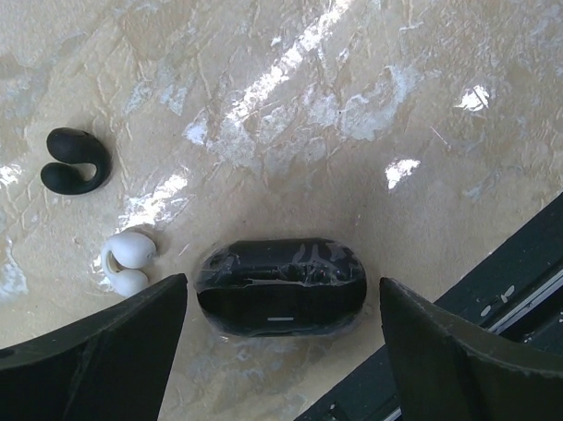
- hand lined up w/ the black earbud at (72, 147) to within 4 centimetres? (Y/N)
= N
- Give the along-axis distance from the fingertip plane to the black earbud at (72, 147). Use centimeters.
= 3.1
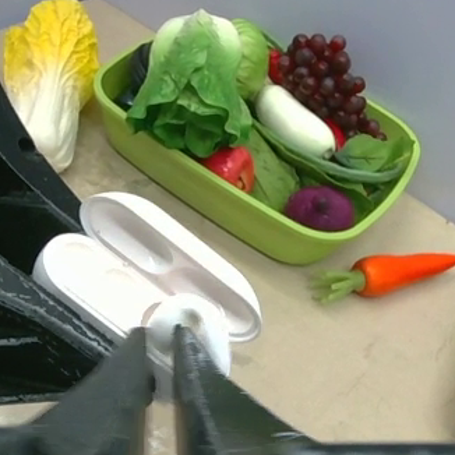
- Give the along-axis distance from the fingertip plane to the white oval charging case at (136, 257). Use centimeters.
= 3.0
